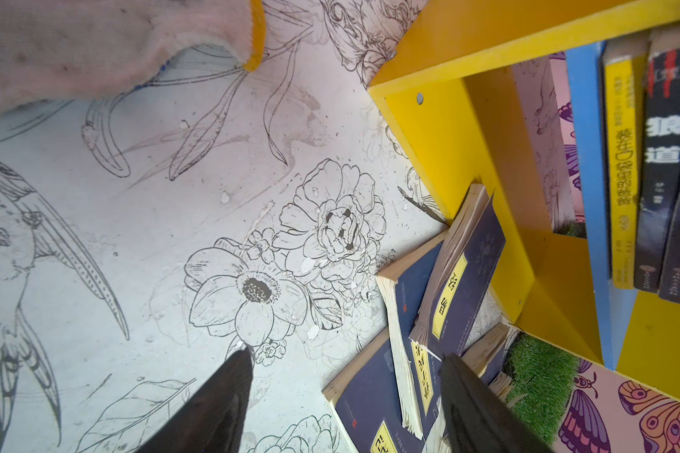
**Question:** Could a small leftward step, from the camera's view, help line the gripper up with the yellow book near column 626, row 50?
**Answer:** no

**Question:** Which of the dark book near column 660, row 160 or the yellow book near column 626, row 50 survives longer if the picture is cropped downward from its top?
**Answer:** the dark book

